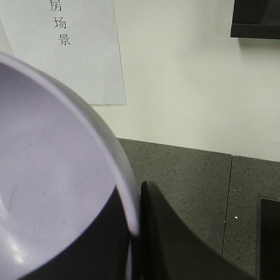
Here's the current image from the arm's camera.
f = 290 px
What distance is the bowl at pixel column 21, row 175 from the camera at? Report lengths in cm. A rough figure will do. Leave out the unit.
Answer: 16
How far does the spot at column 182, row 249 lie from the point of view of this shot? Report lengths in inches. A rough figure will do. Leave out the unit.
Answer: 3
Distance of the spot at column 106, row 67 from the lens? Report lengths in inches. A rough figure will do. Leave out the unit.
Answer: 23
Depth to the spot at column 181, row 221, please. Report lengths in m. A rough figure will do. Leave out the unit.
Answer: 0.09
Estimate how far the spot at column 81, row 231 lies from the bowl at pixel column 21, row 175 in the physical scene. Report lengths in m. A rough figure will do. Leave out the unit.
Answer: 0.05
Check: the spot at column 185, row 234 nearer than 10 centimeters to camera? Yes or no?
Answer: yes
